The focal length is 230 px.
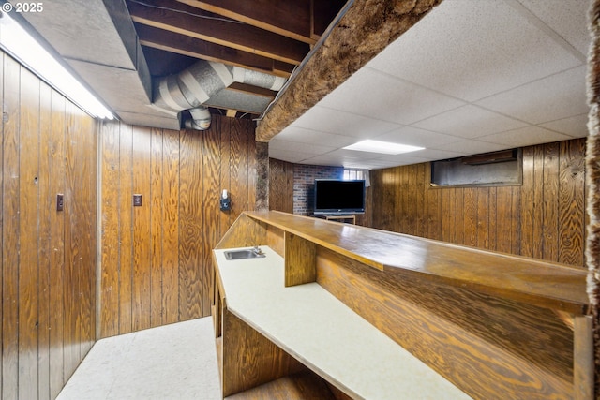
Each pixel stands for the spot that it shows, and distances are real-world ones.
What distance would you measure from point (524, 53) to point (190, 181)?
2749 millimetres

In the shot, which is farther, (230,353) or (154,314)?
(154,314)

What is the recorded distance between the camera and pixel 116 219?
230 cm

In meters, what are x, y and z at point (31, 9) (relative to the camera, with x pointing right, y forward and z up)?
(-1.06, 0.90, 0.75)

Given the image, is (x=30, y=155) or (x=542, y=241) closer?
(x=30, y=155)

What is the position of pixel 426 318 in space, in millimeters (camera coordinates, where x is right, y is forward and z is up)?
(442, 801, -414)

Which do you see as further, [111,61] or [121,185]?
[121,185]

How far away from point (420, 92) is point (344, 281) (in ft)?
4.26

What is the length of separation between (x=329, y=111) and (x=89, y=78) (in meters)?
1.62

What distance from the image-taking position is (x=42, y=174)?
146 centimetres

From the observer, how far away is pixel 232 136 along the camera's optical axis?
269 centimetres

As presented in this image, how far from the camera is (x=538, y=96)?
1516 millimetres

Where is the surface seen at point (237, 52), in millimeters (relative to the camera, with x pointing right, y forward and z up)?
(-422, 1545, 996)

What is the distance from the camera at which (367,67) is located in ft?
4.09

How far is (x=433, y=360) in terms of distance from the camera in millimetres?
771

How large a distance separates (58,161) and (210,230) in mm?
1365

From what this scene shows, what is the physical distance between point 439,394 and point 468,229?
147 inches

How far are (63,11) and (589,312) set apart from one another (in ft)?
5.87

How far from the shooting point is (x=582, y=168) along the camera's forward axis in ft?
8.14

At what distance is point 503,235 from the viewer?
319 centimetres

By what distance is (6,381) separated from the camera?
114 cm

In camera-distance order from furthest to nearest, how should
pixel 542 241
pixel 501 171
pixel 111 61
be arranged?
1. pixel 501 171
2. pixel 542 241
3. pixel 111 61

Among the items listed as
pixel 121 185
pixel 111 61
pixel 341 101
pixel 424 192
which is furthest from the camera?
pixel 424 192
